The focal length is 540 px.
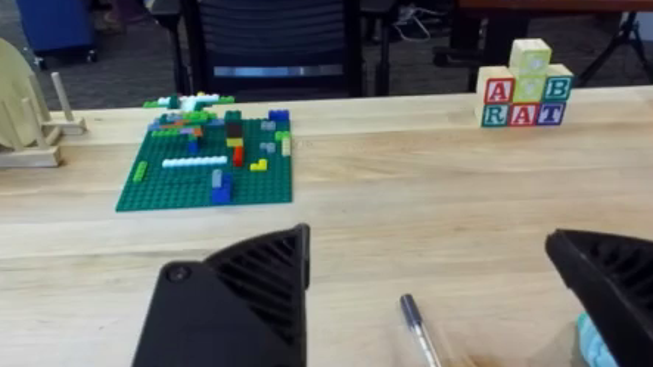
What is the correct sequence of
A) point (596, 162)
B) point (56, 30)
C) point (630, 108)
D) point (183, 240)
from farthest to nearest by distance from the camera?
point (56, 30), point (630, 108), point (596, 162), point (183, 240)

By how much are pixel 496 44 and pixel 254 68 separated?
2.264 ft

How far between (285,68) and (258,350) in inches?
55.22

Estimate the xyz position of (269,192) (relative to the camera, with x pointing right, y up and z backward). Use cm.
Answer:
(-5.3, -0.8, -49.7)

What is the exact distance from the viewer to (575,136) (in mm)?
580

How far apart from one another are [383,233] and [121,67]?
114.52 inches

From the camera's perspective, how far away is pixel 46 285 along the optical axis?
406mm

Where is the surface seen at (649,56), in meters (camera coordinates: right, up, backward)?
(1.658, 0.651, -2.809)

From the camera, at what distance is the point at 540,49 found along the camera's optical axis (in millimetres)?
555

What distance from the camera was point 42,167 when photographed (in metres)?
0.543

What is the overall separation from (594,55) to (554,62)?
0.285m

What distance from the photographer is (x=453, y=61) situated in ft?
9.415

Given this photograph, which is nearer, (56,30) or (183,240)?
(183,240)

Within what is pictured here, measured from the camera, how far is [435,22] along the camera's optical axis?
3.414 meters

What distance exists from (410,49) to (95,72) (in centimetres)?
175.3

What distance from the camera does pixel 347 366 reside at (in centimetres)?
34.5

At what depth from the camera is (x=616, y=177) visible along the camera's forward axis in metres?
0.517

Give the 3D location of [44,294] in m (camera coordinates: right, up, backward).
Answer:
(-0.211, -0.083, -0.398)

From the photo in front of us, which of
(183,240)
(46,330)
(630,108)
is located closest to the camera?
(46,330)

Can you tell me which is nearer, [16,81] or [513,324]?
[513,324]

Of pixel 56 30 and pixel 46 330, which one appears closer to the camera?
pixel 46 330

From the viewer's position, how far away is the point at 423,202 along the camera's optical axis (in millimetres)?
486

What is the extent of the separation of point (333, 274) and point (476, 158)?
0.722ft
